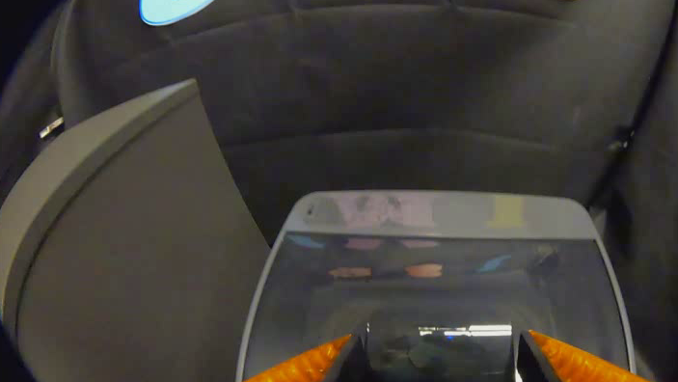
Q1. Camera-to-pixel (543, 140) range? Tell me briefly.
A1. Roughly 26.1 inches from the viewpoint.

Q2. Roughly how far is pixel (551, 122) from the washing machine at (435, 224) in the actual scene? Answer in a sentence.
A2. It's about 22.1 inches.

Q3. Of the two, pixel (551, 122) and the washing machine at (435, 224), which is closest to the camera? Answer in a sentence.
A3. It looks like the washing machine at (435, 224) is nearer.

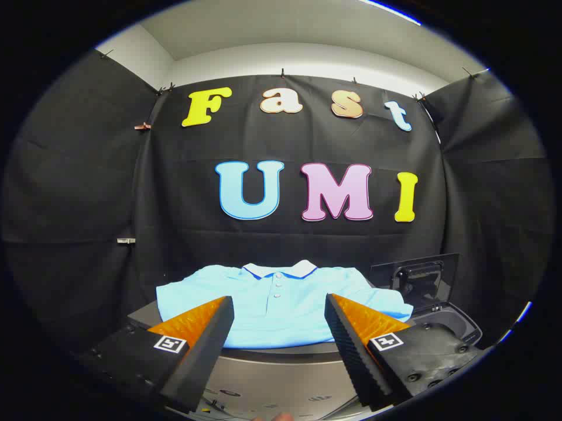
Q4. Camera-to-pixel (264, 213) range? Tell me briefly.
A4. Roughly 35.0 inches from the viewpoint.

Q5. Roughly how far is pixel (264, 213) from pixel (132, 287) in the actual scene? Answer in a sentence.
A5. It's about 36.1 inches.

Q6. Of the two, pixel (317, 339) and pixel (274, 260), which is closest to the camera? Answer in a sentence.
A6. It looks like pixel (317, 339) is nearer.

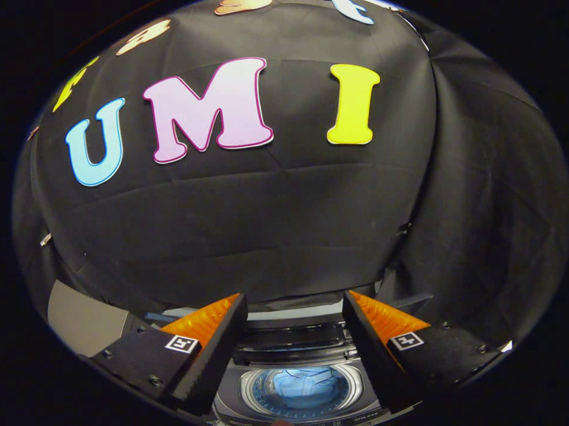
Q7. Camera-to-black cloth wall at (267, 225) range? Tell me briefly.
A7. Roughly 25.2 inches from the viewpoint.

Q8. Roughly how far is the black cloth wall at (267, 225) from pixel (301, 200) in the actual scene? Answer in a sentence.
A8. It's about 5.7 inches.

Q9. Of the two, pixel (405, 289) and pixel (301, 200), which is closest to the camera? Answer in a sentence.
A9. It looks like pixel (301, 200) is nearer.

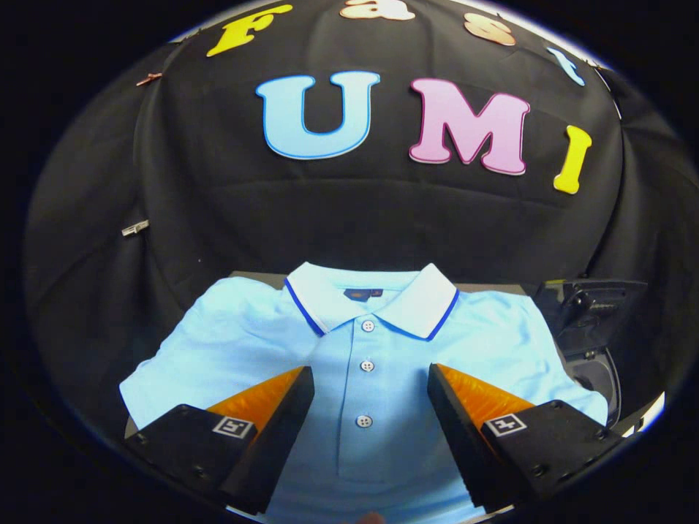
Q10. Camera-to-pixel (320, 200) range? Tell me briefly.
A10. Roughly 25.8 inches from the viewpoint.

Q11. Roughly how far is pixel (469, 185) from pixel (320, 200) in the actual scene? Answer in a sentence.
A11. It's about 17.0 inches.

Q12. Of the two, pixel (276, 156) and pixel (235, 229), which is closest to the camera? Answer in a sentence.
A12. It looks like pixel (276, 156) is nearer.

